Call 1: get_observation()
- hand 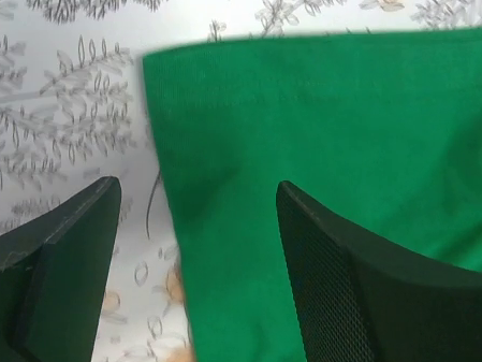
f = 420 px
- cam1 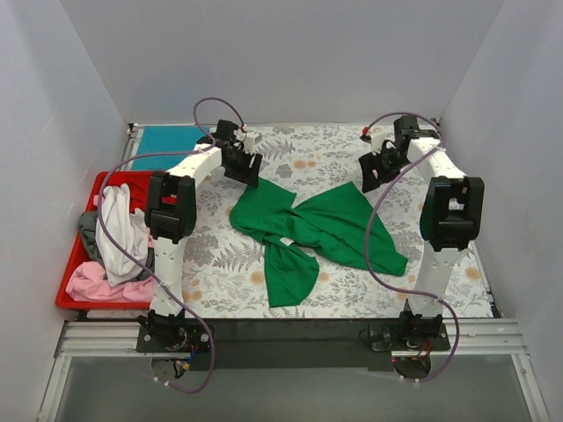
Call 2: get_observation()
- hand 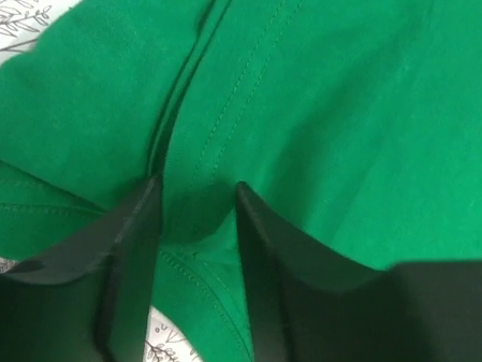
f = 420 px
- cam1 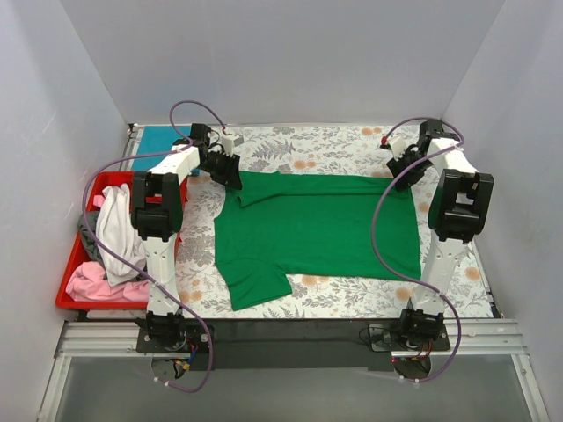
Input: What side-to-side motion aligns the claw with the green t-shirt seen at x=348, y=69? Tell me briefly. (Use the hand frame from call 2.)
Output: Approximately 6.3 centimeters right.
